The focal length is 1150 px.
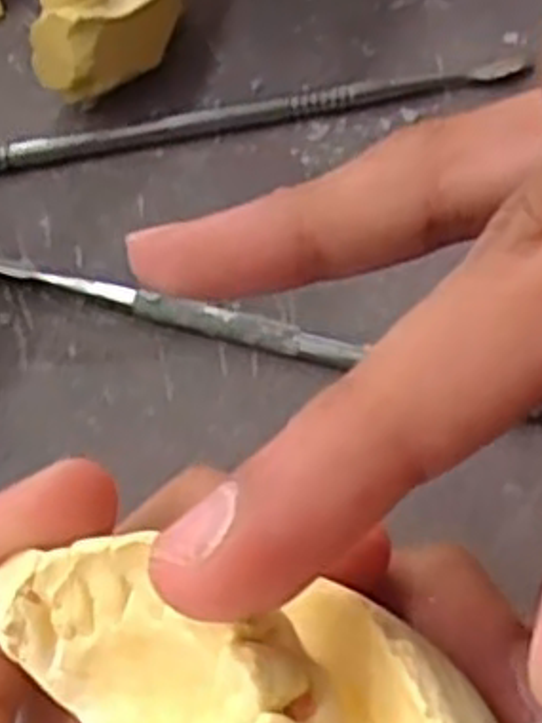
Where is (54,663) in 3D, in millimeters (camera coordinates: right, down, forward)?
(-23, 32, 118)

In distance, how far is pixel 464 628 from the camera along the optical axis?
0.396 ft

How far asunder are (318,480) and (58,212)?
143 millimetres

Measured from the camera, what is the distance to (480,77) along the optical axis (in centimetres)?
24.9

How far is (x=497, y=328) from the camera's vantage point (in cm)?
10.4

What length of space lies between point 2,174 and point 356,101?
74mm

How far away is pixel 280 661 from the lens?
101mm

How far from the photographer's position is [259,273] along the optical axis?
5.48 inches

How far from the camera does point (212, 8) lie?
0.27 meters

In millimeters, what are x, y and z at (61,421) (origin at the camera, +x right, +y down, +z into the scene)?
(-36, 10, 197)

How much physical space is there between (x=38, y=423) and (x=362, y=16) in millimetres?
124

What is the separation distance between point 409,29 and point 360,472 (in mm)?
184

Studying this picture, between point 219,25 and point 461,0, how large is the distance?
0.178 feet

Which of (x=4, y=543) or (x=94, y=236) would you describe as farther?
(x=94, y=236)

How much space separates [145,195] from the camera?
0.757 ft

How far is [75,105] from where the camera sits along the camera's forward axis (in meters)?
0.24

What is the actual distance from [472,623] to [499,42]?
0.550ft

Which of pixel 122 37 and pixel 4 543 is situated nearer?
pixel 4 543

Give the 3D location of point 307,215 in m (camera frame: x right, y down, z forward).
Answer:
(0.004, -0.017, 0.137)

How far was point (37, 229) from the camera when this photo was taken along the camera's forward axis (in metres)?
0.22
